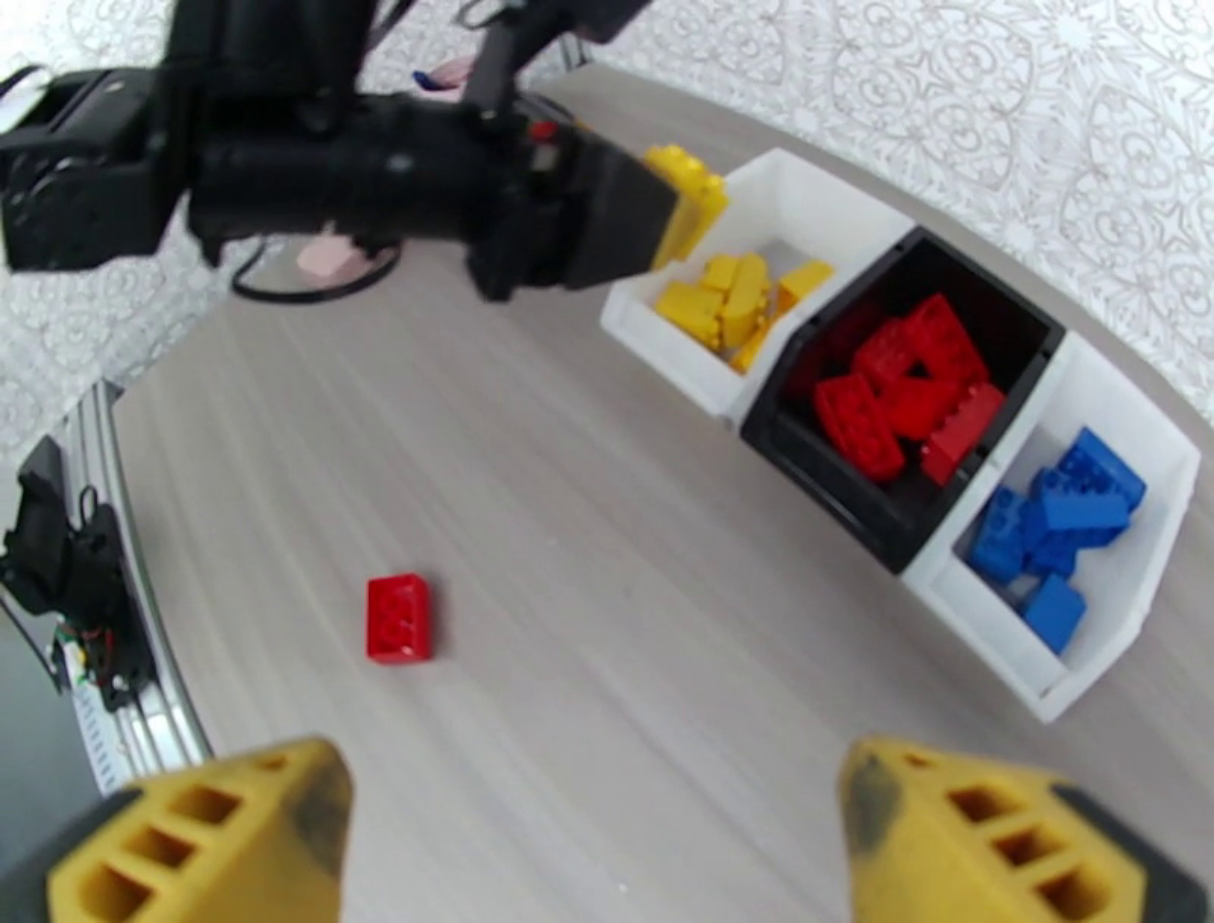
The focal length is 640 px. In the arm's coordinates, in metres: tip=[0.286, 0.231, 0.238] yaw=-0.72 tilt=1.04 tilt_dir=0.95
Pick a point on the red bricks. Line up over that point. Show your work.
Red bricks: at (858, 425)
Going straight down, the gripper lands at: (683, 803)
Gap right in the picture ≈ 0.116 m
Gap up in the picture ≈ 0.196 m
Picture right, in the arm's axes = (cos(yaw), sin(yaw)) = (cos(-0.72), sin(-0.72)) = (0.752, -0.659)
Picture up, in the arm's axes = (-sin(yaw), cos(yaw)) = (0.659, 0.752)
Move = gap right × picture right + gap up × picture up = 0.116 × (0.752, -0.659) + 0.196 × (0.659, 0.752) = (0.216, 0.071) m
Goal = tip + move = (0.286, 0.231) + (0.216, 0.071) = (0.502, 0.302) m
Length of the move = √(0.216² + 0.071²) = 0.227 m
Lined up before the move (within 0.02 m)? 0.227 ≥ 0.02, so no
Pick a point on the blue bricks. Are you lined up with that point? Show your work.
Blue bricks: at (1085, 463)
Going straight down, the gripper lands at: (683, 803)
Gap right in the picture ≈ 0.266 m
Gap up in the picture ≈ 0.151 m
Picture right, in the arm's axes = (cos(yaw), sin(yaw)) = (cos(-0.72), sin(-0.72)) = (0.752, -0.659)
Picture up, in the arm's axes = (-sin(yaw), cos(yaw)) = (0.659, 0.752)
Move = gap right × picture right + gap up × picture up = 0.266 × (0.752, -0.659) + 0.151 × (0.659, 0.752) = (0.300, -0.062) m
Goal = tip + move = (0.286, 0.231) + (0.300, -0.062) = (0.586, 0.169) m
Length of the move = √(0.300² + (-0.062)²) = 0.306 m
Lined up (within 0.02 m)? 0.306 ≥ 0.02, so no
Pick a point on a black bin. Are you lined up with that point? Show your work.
Black bin: at (911, 524)
Going straight down, the gripper lands at: (683, 803)
Gap right in the picture ≈ 0.124 m
Gap up in the picture ≈ 0.119 m
Picture right, in the arm's axes = (cos(yaw), sin(yaw)) = (cos(-0.72), sin(-0.72)) = (0.752, -0.659)
Picture up, in the arm's axes = (-sin(yaw), cos(yaw)) = (0.659, 0.752)
Move = gap right × picture right + gap up × picture up = 0.124 × (0.752, -0.659) + 0.119 × (0.659, 0.752) = (0.172, 0.008) m
Goal = tip + move = (0.286, 0.231) + (0.172, 0.008) = (0.458, 0.239) m
Length of the move = √(0.172² + 0.008²) = 0.172 m
Lined up (within 0.02 m)? 0.172 ≥ 0.02, so no
